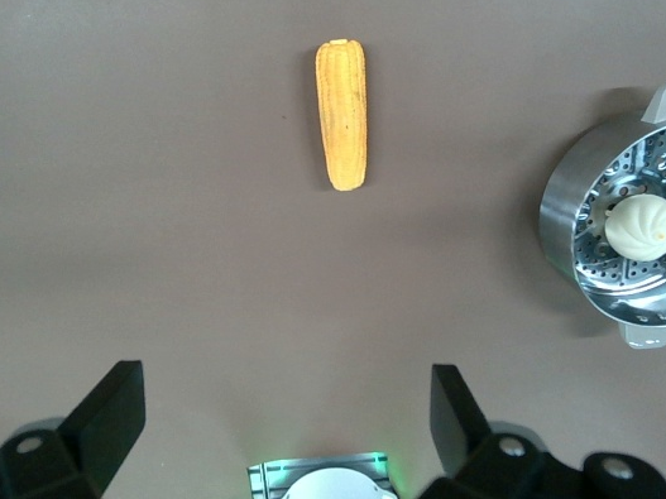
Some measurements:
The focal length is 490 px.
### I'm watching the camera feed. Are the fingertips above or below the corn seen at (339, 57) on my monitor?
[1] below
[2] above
[1] below

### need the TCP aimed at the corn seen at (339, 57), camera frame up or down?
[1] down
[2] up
[2] up

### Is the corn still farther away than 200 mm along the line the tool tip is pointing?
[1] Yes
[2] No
[1] Yes

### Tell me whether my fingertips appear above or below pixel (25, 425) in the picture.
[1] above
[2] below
[1] above

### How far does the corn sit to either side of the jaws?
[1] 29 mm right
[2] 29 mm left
[1] 29 mm right

